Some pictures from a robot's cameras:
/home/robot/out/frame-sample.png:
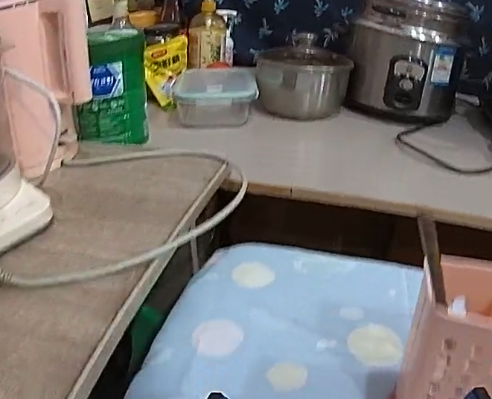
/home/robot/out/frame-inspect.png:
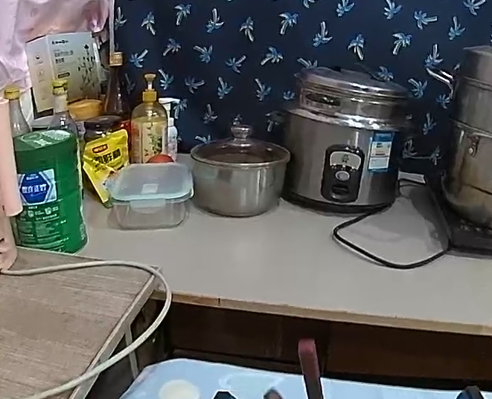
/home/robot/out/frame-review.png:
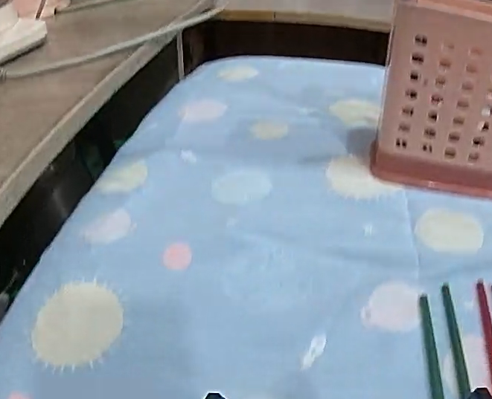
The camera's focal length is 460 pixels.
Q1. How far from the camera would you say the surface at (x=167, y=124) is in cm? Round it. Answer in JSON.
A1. {"result_cm": 43}

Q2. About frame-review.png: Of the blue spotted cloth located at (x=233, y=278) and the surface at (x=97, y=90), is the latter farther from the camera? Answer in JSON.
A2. {"result": true}

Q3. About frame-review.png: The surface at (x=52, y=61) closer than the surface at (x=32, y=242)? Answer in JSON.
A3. {"result": true}

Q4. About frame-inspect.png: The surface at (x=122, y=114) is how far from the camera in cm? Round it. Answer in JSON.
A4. {"result_cm": 101}

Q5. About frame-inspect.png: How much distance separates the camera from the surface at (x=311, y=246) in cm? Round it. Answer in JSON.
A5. {"result_cm": 75}

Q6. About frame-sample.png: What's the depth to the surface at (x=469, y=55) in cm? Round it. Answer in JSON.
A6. {"result_cm": 100}

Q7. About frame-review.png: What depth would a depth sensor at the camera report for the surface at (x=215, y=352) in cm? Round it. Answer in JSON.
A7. {"result_cm": 24}

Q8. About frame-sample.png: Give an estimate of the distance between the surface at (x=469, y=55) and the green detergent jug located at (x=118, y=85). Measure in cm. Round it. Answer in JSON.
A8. {"result_cm": 83}

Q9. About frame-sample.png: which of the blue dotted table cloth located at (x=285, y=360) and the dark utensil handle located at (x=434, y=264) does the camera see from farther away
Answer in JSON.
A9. {"result": "blue dotted table cloth"}

